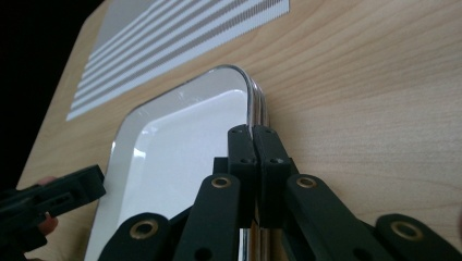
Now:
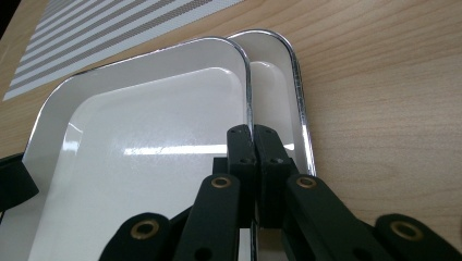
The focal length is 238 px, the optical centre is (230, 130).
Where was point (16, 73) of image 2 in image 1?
[76, 97]
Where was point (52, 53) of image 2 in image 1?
[101, 80]
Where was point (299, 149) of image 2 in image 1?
hidden
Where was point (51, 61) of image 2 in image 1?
[100, 86]
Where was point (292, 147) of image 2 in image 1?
hidden
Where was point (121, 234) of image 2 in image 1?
on the gripper
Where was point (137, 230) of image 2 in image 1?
on the gripper
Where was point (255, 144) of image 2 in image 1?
on the gripper
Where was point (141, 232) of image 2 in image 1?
on the gripper
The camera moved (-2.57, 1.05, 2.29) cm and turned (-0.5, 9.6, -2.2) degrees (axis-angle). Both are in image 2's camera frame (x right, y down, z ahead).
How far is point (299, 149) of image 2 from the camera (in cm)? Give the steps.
Same point in image 1: hidden, so can't triangulate
Depth by eye ~ 10.6 cm
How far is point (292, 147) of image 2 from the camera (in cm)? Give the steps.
Same point in image 1: hidden, so can't triangulate
Depth by eye ~ 10.0 cm
